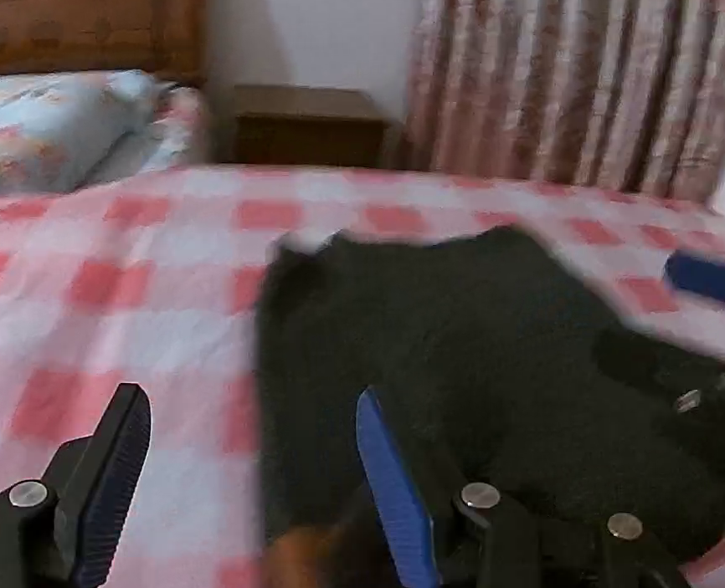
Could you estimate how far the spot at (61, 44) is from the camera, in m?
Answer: The camera is 1.321 m from the spot at (61, 44).
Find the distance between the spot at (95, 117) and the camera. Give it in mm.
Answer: 918 mm.
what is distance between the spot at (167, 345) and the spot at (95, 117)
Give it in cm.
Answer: Around 86.3 cm.
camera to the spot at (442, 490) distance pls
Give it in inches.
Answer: Estimated at 3.4 in.
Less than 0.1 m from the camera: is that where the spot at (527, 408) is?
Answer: Nope.
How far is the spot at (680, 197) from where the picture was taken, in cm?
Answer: The camera is 67.8 cm from the spot at (680, 197).
